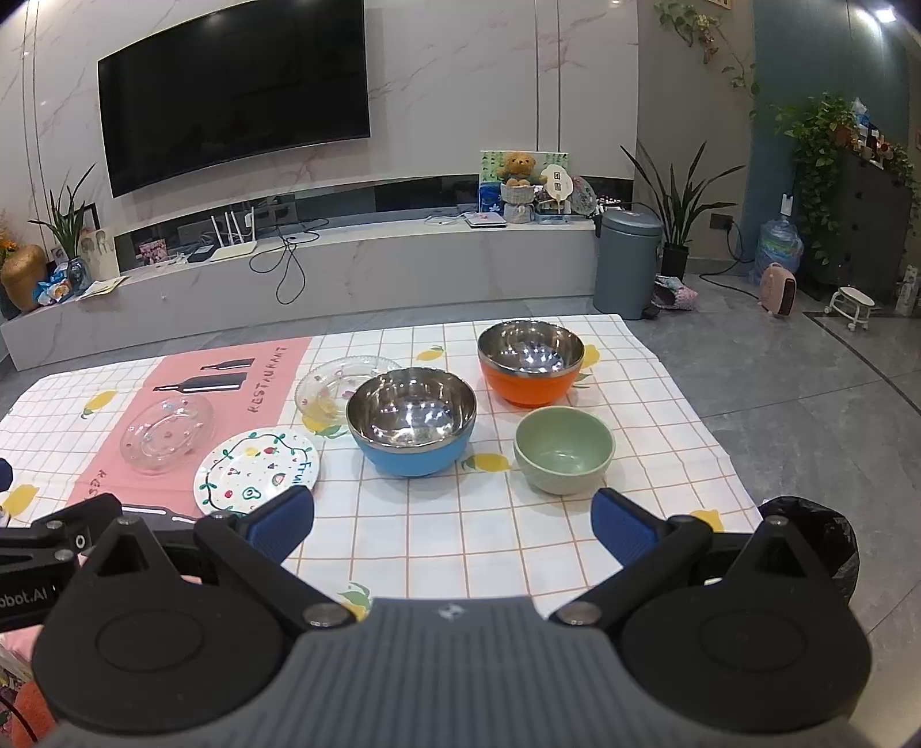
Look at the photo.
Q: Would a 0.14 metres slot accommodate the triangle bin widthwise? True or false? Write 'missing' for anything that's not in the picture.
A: missing
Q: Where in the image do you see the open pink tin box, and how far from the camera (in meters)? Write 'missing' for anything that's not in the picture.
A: missing
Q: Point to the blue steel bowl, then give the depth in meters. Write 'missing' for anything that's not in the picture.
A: x=412, y=421, 0.453 metres
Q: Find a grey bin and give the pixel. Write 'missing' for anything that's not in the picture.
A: x=627, y=262
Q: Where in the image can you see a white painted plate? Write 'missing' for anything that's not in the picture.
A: x=256, y=471
